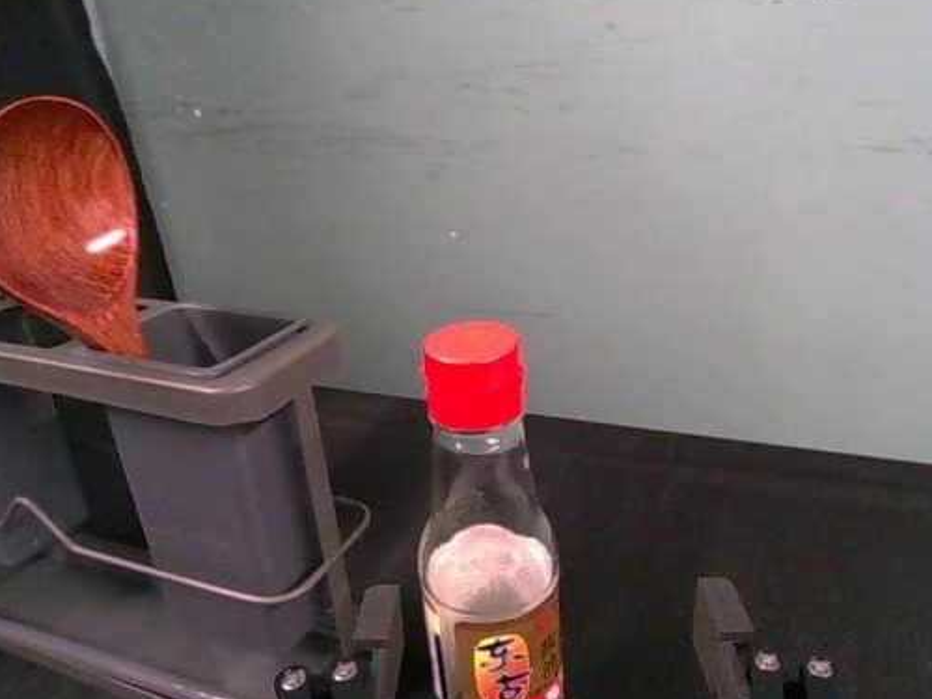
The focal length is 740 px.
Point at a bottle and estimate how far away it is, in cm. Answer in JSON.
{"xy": [494, 632], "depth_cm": 23.5}
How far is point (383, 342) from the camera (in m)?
0.935
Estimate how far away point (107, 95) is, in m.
0.888
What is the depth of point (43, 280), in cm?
22.9
